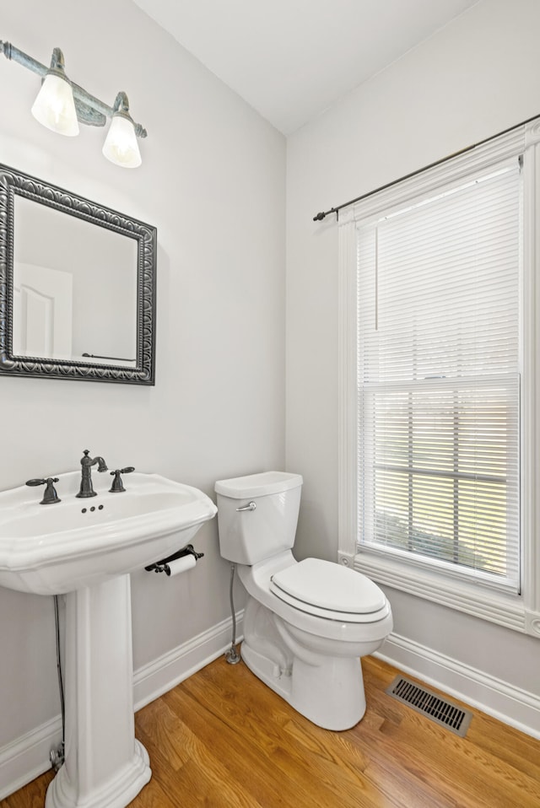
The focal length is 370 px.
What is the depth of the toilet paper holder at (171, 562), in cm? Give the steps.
Edges: (146, 571), (193, 547)
True span: about 20.1 cm
Span in the image = sqrt((193 - 146)^2 + (571 - 547)^2) = 53 px
Distance from the camera = focal length * true span / span in the image = 370 * 20.1 / 53 = 140.3 cm
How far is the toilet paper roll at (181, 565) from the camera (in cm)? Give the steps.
Edges: (168, 570), (196, 559)
True span: about 10.9 cm
Span in the image = sqrt((196 - 168)^2 + (570 - 559)^2) = 30 px
Distance from the camera = focal length * true span / span in the image = 370 * 10.9 / 30 = 134.4 cm
